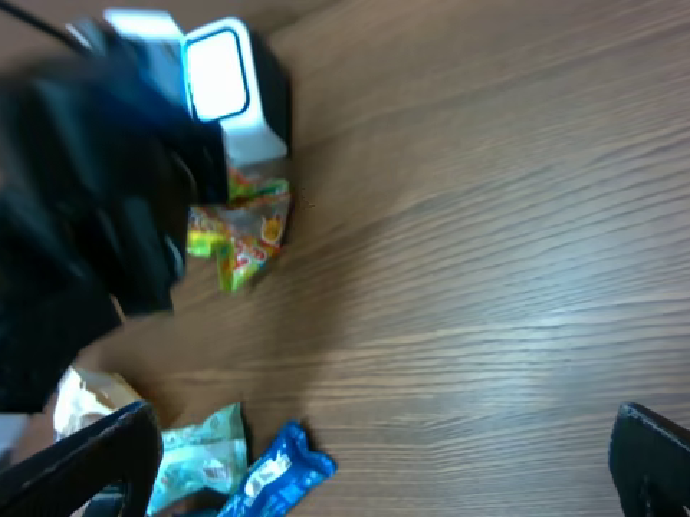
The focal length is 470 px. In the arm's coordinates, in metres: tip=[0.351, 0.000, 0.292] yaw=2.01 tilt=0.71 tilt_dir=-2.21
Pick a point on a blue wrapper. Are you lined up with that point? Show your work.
Blue wrapper: pixel (292, 468)
Going straight down, the gripper lands at: (529, 365)
Error right in the image ≈ -0.201 m
Error up in the image ≈ -0.092 m
Image right, in the arm's axes = (cos(yaw), sin(yaw)) = (cos(2.01), sin(2.01)) = (-0.425, 0.905)
Image up, in the arm's axes = (-sin(yaw), cos(yaw)) = (-0.905, -0.425)
Move = error right × image right + error up × image up = -0.201 × (-0.425, 0.905) + (-0.092) × (-0.905, -0.425) = (0.169, -0.143) m
New position = tip + move = (0.351, 0.000) + (0.169, -0.143) = (0.520, -0.143) m
Length of the move = √(0.169² + (-0.143)²) = 0.221 m
Lined up (within 0.02 m)? 0.221 ≥ 0.02, so no
